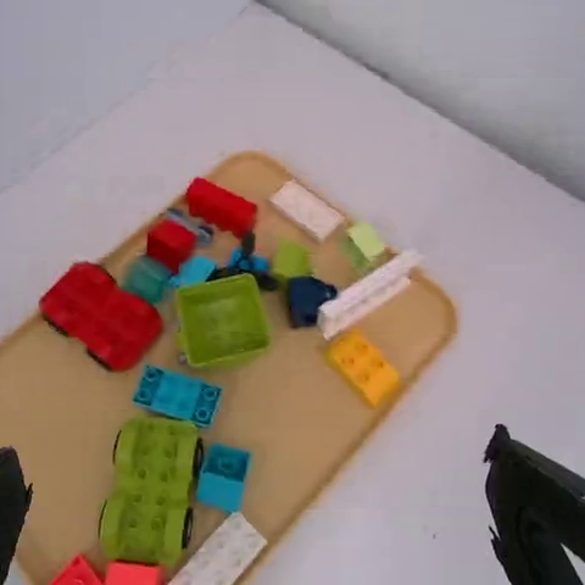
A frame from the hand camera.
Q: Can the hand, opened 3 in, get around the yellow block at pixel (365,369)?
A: yes
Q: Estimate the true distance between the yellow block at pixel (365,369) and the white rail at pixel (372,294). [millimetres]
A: approx. 60 mm
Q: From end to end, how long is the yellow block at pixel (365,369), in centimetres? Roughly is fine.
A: approx. 6 cm
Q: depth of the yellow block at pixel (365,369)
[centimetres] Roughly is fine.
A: approx. 37 cm
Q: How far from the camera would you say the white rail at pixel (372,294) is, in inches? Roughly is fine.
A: approx. 15 in
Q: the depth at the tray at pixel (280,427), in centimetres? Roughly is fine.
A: approx. 37 cm
